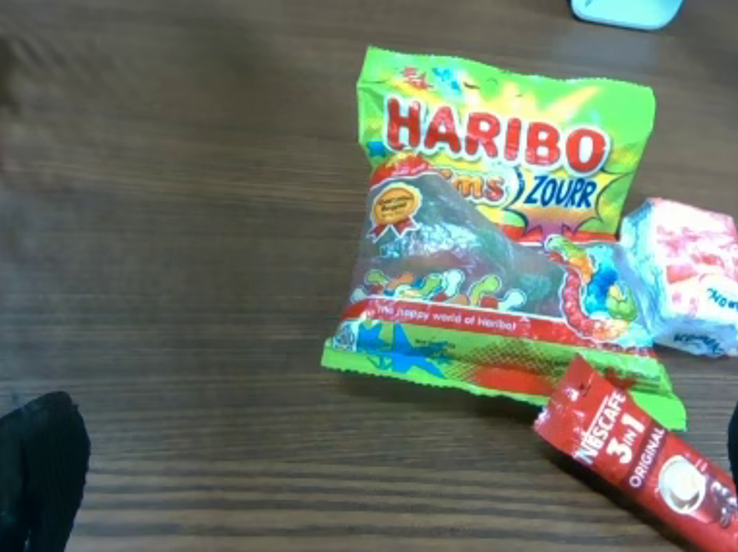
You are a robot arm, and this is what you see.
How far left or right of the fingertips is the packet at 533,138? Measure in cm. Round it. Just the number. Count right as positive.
6

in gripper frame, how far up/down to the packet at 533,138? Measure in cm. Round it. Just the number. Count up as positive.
-3

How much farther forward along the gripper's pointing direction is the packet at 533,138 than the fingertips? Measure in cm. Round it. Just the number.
20

